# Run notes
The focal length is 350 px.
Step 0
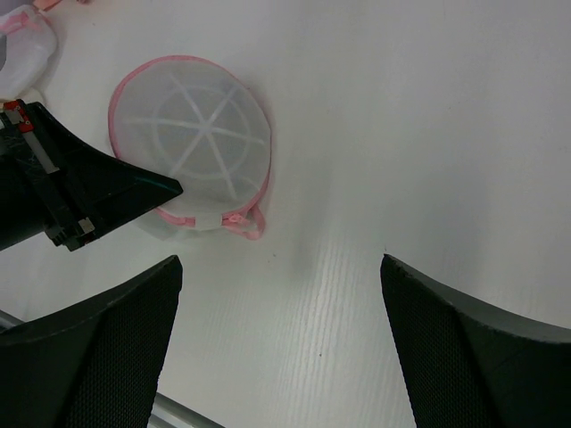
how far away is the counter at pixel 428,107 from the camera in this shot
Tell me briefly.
About 29.6 centimeters.
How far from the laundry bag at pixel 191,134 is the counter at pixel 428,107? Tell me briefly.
About 20.4 centimeters apart.
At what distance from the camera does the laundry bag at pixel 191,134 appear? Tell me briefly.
30.0 centimeters from the camera.
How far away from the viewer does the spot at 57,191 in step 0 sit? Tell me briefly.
Depth: 22.0 centimeters.
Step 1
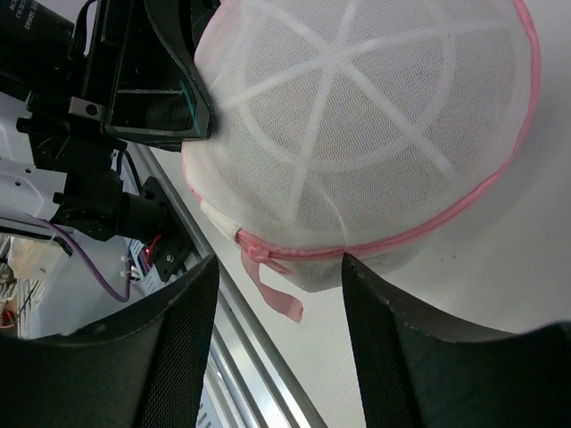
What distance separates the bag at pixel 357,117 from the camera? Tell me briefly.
Depth: 13.5 centimeters.
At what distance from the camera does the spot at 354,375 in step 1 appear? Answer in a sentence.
I'd say 27.3 centimeters.
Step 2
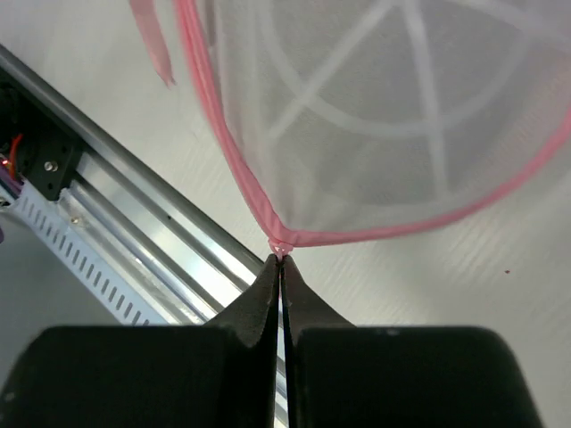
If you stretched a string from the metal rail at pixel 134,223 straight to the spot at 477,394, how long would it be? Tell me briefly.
About 30.6 centimeters apart.
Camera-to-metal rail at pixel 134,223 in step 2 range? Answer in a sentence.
That's 29.9 centimeters.
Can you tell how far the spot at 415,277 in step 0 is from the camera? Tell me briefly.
11.7 centimeters from the camera.
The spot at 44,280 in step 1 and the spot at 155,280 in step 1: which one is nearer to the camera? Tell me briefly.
The spot at 155,280 in step 1.
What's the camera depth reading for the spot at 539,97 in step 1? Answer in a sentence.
That's 23.9 centimeters.
